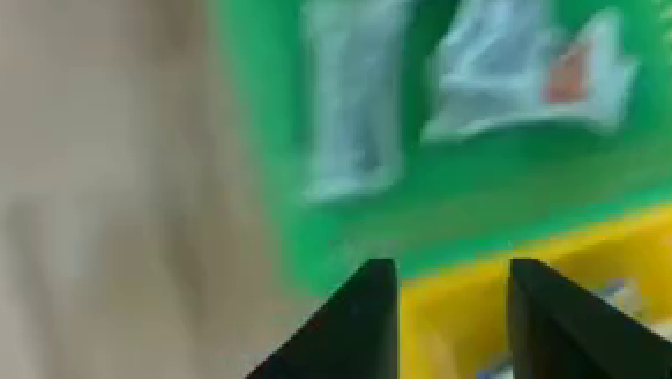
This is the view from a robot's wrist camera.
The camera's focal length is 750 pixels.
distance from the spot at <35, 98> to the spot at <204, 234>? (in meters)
approx. 0.062 meters
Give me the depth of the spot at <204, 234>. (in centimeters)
approx. 23.1 centimeters
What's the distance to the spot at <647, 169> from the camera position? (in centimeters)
approx. 20.6 centimeters
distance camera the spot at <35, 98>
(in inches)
approx. 8.9 inches
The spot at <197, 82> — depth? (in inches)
approx. 9.0 inches
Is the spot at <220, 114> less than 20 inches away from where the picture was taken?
yes
